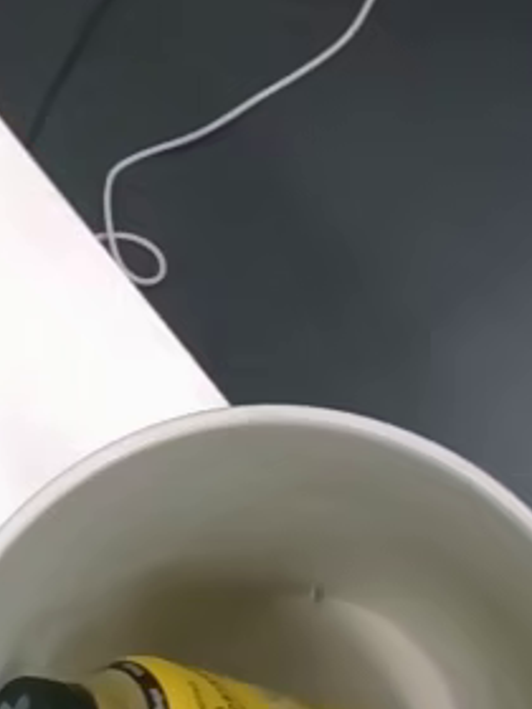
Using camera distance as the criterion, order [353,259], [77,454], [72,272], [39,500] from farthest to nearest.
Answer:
[353,259], [72,272], [77,454], [39,500]

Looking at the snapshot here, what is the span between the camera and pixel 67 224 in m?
0.60

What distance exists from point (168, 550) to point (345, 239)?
3.464 feet

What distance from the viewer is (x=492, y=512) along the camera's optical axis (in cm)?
29.5

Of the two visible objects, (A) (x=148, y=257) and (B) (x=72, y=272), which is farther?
(A) (x=148, y=257)

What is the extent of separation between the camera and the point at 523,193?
141.4cm

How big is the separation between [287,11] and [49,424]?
117.7 cm

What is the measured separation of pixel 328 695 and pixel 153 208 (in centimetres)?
104.0

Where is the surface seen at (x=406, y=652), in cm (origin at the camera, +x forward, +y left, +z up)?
(50.0, -7.0, -14.9)

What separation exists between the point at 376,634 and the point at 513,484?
0.79 meters

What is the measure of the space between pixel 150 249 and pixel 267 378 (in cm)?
26.2

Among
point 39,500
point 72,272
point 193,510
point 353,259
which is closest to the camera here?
point 39,500

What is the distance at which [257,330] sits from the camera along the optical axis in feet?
4.46

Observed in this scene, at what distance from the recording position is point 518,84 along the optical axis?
1488 mm

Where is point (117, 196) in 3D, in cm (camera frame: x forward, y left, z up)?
(146.1, 21.8, 23.2)

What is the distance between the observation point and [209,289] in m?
1.39

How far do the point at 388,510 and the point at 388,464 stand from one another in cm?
4.4

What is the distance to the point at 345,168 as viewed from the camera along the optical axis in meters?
1.45

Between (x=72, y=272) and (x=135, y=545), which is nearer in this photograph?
(x=135, y=545)

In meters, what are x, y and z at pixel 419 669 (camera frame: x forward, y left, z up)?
(0.497, -0.076, -0.157)

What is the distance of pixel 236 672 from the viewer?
50.2cm

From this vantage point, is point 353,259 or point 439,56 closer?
point 353,259

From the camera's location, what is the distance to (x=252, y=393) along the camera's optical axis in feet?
4.35
